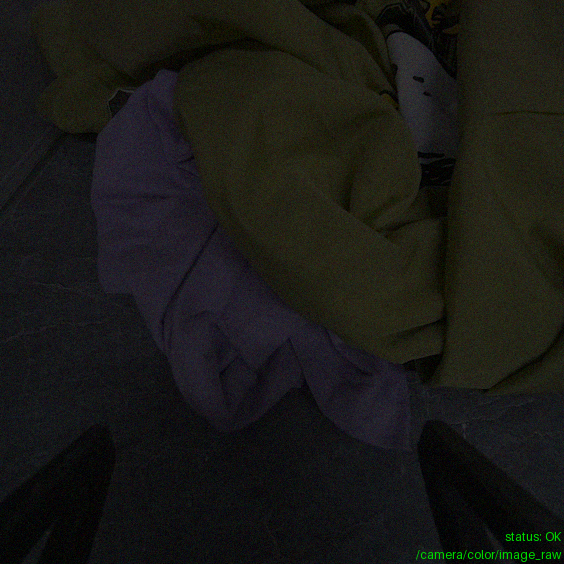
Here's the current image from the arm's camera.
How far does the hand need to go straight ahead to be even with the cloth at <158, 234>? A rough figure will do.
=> I'd say 111 millimetres.
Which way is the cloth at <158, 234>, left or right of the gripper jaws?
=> Pretty sure it's left.
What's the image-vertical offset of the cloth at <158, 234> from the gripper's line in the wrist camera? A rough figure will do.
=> I'd say 22 millimetres up.
